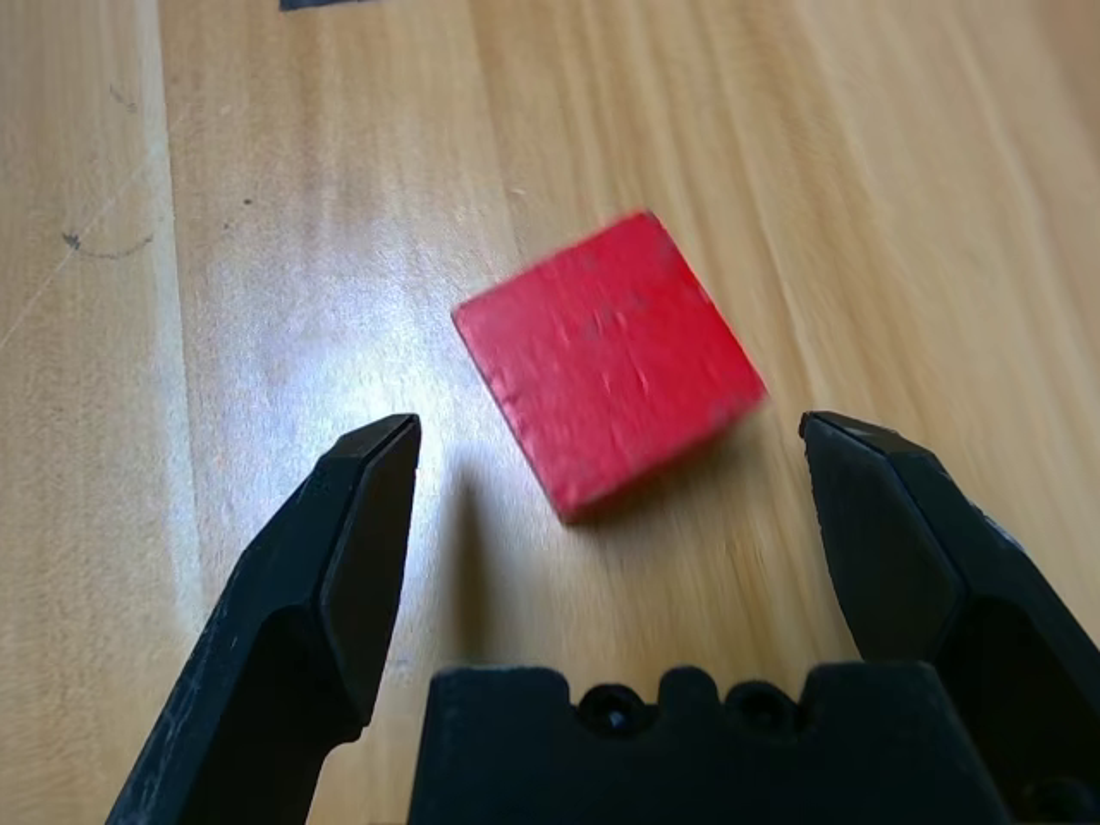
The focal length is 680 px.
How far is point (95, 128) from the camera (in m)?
0.170
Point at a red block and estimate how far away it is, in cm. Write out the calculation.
Location: (612, 368)
Endpoints: (550, 259), (667, 461)
Size in pixels = sqrt((667 - 550)**2 + (461 - 259)**2) = 233 px
Actual size ~ 3.9 cm
Depth = focal length * actual size / size in pixels = 680 * 3.9 / 233 = 11.4 cm
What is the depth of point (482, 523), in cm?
14.5
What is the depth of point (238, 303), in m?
0.158
